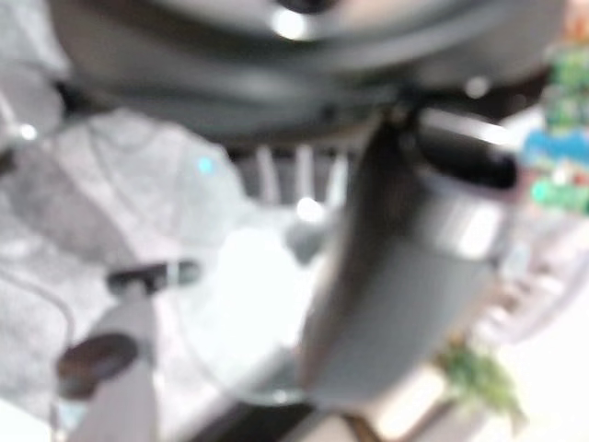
Range to point (391, 168), in inches? A rough figure will do. Answer: 2 inches
ok so point (296, 200) and point (297, 307), which one is further away from the camera in this shot Answer: point (297, 307)
How far from the camera would you say point (63, 108) is, in inches? A rough figure will do. Answer: 15 inches
From where the camera stands, is point (137, 66) or point (366, 382) closer? Answer: point (137, 66)
How far would I have to move to get from point (137, 66) to point (63, 108) in a straight line, in inches? A rough figure will do. Answer: 19 inches
